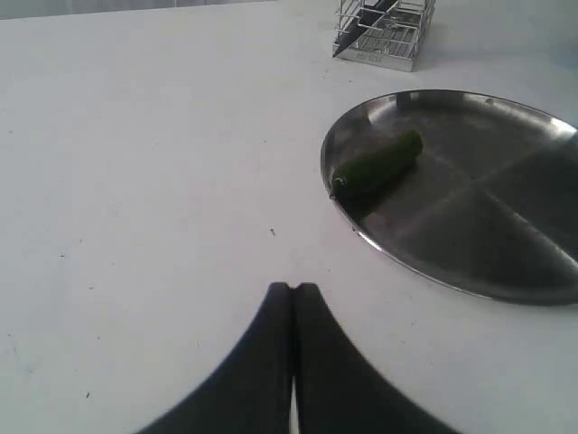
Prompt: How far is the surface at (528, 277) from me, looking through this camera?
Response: around 0.295 meters

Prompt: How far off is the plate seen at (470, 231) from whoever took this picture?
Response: around 0.326 meters

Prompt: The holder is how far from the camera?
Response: around 0.625 meters

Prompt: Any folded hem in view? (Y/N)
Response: N

